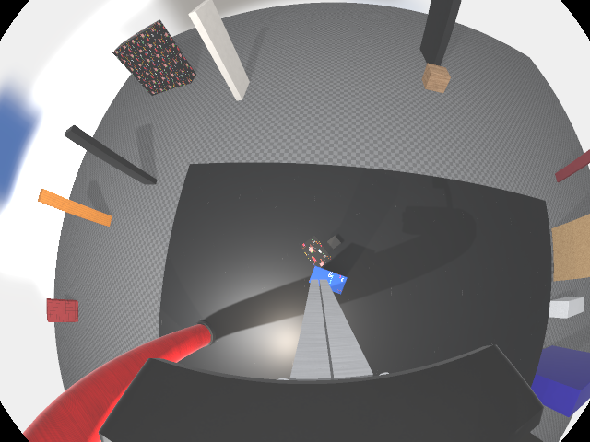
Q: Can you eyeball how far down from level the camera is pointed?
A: 73 degrees.
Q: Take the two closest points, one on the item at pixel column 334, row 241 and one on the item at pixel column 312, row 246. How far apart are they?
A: 1.6 centimeters.
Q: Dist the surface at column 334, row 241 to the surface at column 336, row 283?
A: 21.1 centimeters.
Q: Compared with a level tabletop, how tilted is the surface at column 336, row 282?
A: 0 degrees.
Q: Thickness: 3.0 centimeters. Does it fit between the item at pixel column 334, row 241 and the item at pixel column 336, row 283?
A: Yes.
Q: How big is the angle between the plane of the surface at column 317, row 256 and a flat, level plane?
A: 0 degrees.
